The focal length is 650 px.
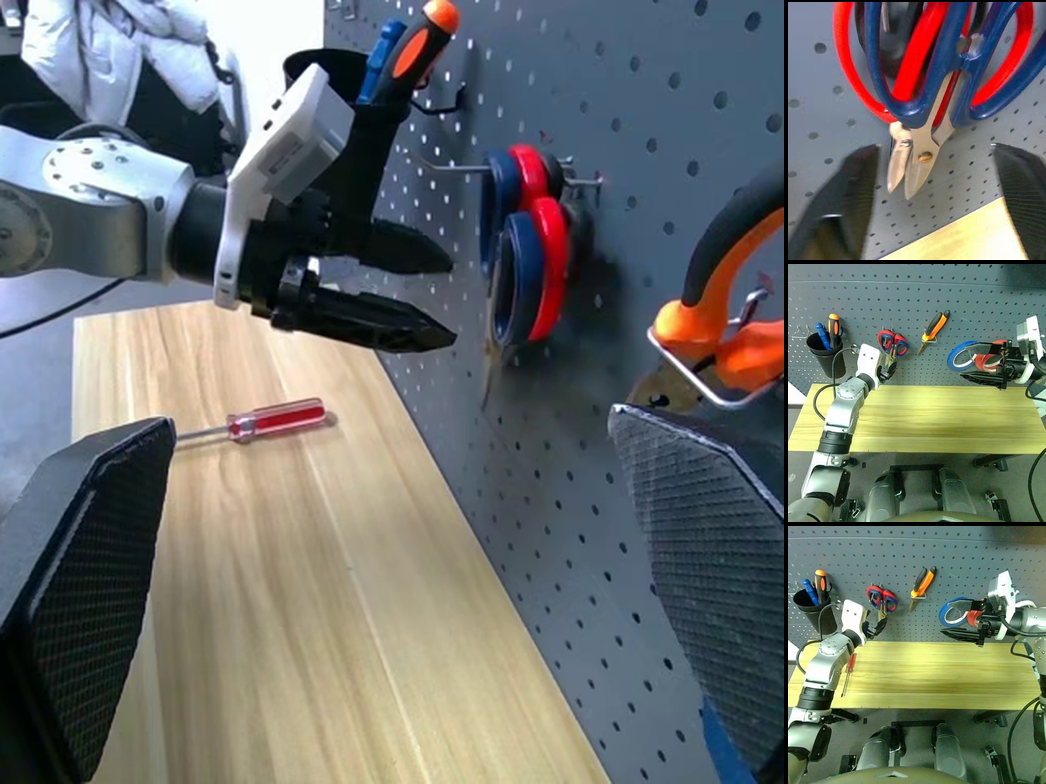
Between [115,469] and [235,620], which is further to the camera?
[235,620]

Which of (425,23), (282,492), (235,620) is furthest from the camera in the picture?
(282,492)

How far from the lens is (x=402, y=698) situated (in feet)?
1.27

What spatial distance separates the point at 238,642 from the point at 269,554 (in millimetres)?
69

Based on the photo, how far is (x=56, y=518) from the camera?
0.212ft

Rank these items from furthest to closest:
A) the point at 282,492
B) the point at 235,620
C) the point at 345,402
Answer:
the point at 345,402 > the point at 282,492 > the point at 235,620

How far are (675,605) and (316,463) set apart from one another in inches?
17.65

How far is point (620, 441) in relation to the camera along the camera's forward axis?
10.9 cm

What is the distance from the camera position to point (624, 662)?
0.35 metres

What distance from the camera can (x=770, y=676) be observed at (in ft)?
0.24

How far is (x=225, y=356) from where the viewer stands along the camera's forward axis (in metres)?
0.62

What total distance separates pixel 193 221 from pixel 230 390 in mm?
287

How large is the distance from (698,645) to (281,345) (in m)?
0.58

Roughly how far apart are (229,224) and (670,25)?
0.657 feet

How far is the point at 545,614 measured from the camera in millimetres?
407

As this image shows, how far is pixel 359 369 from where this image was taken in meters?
0.62

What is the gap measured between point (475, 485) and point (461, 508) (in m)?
0.03

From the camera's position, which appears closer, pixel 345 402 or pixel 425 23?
pixel 425 23

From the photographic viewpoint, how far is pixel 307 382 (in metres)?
0.60

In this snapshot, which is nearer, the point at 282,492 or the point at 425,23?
the point at 425,23

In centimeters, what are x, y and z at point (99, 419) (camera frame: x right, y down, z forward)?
(-25.9, 2.3, 54.7)

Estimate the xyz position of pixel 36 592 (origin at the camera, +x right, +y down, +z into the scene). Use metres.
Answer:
(-0.034, 0.019, 0.059)

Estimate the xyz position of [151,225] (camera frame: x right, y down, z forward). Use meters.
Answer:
(-0.121, -0.083, 0.312)
